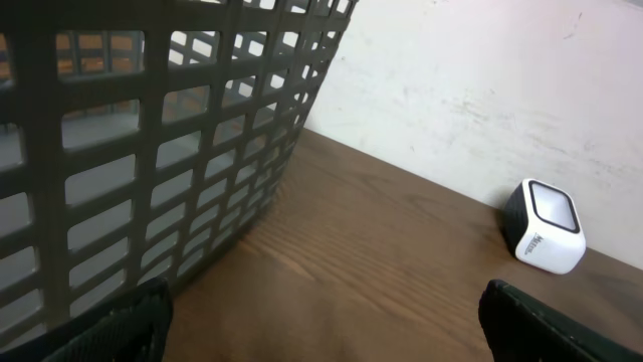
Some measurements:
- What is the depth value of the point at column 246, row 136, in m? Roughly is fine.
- That's 0.20 metres.
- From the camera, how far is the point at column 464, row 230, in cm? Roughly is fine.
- Depth: 50 centimetres.
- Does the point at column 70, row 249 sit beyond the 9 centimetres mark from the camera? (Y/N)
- Y
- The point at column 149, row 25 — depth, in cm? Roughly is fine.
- 10 centimetres, roughly.
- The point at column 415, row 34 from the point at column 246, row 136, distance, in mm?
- 422 millimetres
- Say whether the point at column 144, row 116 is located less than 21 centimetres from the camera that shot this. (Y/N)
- Y
